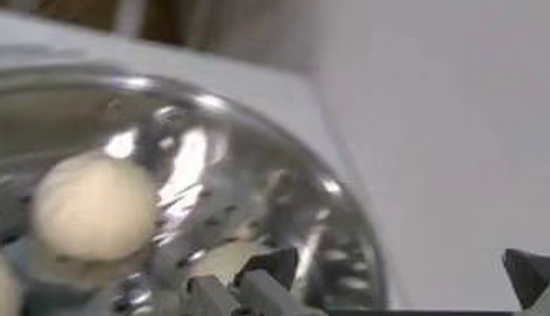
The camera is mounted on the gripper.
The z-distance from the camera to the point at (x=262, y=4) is 131.9 centimetres.
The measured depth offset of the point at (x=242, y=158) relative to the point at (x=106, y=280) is 7.5 centimetres.
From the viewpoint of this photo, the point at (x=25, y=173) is 41.7 centimetres away.
